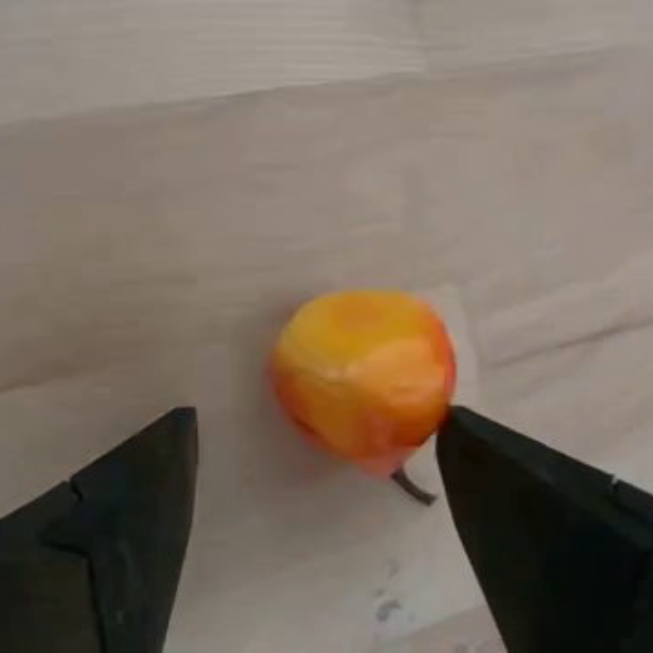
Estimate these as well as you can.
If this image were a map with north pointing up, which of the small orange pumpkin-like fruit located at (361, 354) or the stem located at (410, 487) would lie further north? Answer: The small orange pumpkin-like fruit
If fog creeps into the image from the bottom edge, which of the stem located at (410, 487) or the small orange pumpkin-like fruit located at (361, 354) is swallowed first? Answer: The stem
